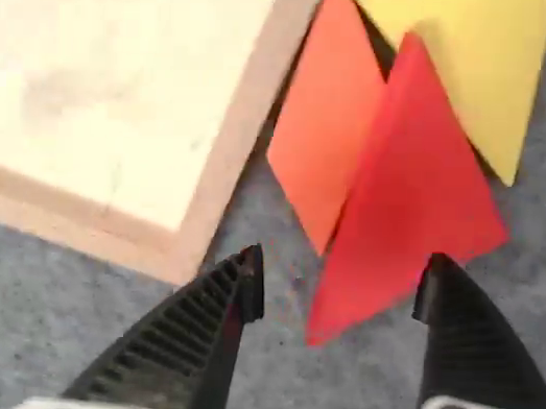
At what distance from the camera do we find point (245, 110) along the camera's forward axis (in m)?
0.12

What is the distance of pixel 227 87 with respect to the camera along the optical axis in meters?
0.12

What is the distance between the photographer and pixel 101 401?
0.08 metres

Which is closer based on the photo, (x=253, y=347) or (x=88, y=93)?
(x=88, y=93)

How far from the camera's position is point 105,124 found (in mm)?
124

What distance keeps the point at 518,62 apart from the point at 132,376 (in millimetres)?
110

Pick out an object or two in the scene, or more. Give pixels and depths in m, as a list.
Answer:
- red triangle (414, 197): 0.125 m
- yellow triangle (477, 30): 0.111 m

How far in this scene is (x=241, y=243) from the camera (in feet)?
0.47

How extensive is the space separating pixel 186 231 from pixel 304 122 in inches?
1.77

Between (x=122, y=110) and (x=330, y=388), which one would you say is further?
(x=330, y=388)

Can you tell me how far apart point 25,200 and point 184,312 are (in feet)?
0.20

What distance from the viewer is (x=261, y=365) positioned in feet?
0.53

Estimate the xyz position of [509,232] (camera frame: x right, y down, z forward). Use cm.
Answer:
(7.0, 0.8, 13.9)

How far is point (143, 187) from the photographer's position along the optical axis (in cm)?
13.1

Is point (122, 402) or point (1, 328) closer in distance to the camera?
point (122, 402)

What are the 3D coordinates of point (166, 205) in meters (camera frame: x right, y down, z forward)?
(-0.030, 0.000, 0.133)

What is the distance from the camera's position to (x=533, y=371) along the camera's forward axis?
8.3 centimetres

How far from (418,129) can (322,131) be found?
0.02 m
